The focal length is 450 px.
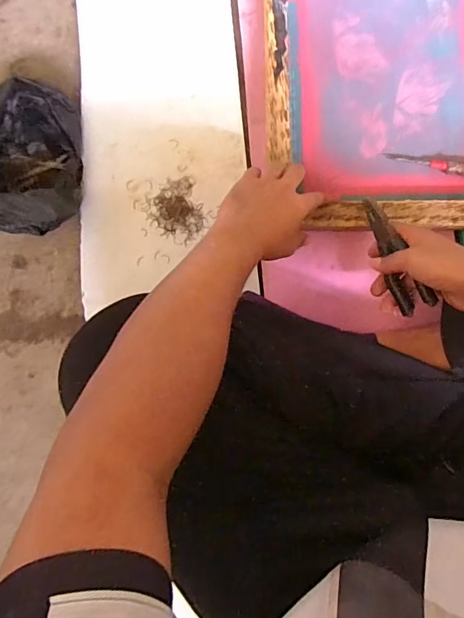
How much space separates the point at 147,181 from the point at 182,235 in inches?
3.62

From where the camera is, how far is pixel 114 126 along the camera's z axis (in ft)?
2.06

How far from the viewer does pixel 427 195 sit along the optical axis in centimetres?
59.0

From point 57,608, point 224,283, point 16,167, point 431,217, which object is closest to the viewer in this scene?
point 57,608

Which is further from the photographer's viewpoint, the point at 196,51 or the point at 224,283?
the point at 196,51

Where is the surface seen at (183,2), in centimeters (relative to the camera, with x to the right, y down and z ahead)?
(-7.2, -45.2, 62.0)

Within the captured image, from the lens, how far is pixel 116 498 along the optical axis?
0.28 metres

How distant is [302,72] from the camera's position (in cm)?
59.7

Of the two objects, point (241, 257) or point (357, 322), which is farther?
point (357, 322)

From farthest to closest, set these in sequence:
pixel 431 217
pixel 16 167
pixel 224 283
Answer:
pixel 16 167, pixel 431 217, pixel 224 283

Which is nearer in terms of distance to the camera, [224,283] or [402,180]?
[224,283]

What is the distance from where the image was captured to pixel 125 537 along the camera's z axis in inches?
10.91

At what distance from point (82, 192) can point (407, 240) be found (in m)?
0.44

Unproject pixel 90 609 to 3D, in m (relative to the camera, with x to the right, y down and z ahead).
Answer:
(-0.068, 0.146, 0.250)

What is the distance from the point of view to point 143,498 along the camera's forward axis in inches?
11.58

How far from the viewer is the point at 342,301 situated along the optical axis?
1.960ft

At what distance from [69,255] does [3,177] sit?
0.13 meters

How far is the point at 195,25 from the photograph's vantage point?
61.9 centimetres

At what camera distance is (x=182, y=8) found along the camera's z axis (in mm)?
621

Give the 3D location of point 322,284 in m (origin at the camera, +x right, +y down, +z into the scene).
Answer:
(0.126, -0.036, 0.608)

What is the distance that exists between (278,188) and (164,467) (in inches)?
12.19

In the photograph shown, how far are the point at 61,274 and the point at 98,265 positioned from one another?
0.07 m

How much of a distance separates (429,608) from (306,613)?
0.10 meters
